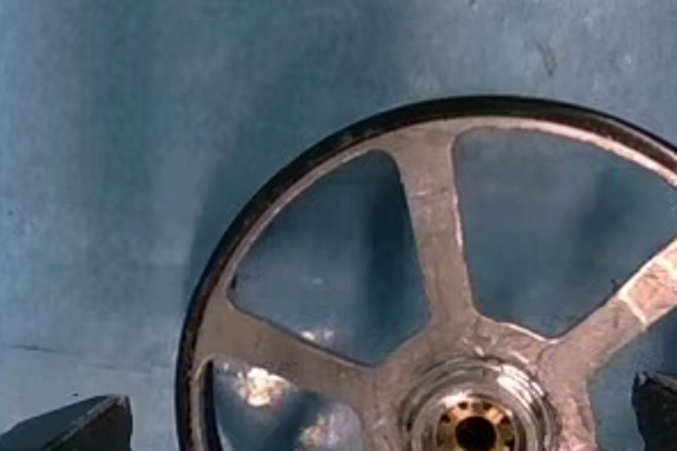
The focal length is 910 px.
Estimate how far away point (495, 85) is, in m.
0.125
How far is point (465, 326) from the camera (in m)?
0.109
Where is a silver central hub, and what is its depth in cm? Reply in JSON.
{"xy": [476, 424], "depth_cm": 11.0}
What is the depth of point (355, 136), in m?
0.111
